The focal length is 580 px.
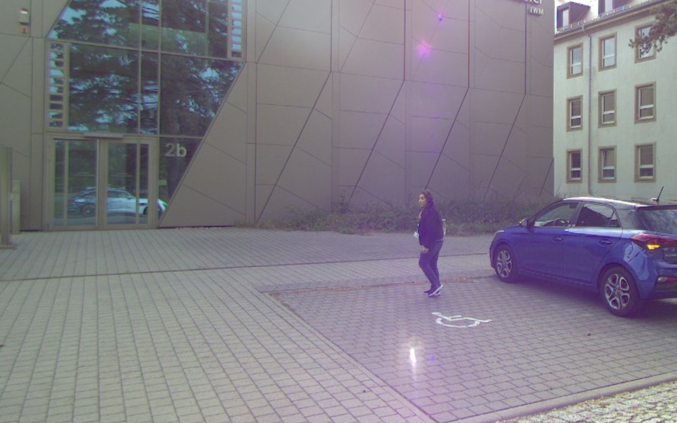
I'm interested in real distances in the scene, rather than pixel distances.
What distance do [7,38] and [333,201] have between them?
32.0 feet

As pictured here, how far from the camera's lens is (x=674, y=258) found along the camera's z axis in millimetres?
6736

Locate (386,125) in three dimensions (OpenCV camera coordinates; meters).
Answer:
(1.70, -2.87, 20.16)

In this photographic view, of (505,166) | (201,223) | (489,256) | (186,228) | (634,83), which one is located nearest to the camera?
(489,256)

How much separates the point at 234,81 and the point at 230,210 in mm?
3782

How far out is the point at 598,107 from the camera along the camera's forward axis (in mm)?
35246

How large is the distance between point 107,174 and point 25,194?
1.92 meters

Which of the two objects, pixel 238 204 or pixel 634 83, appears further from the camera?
pixel 634 83

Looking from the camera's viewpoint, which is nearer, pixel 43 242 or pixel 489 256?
pixel 489 256

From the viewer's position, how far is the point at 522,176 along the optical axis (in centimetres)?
2250

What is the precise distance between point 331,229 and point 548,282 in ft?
26.3

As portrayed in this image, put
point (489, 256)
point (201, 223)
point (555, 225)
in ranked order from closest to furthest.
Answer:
point (555, 225)
point (489, 256)
point (201, 223)

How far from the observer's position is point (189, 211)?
1802cm

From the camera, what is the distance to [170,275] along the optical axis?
377 inches

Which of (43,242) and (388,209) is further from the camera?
(388,209)

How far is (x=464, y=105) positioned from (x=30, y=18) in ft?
44.6

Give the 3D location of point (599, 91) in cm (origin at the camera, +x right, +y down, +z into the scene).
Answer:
(1681, -742, 3519)

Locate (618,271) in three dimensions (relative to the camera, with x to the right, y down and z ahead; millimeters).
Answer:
(3578, 753, 7033)

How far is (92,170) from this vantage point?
674 inches

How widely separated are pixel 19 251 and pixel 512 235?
9.39 meters

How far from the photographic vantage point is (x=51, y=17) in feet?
54.5

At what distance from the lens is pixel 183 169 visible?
17.9m

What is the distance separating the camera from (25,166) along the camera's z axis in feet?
54.2
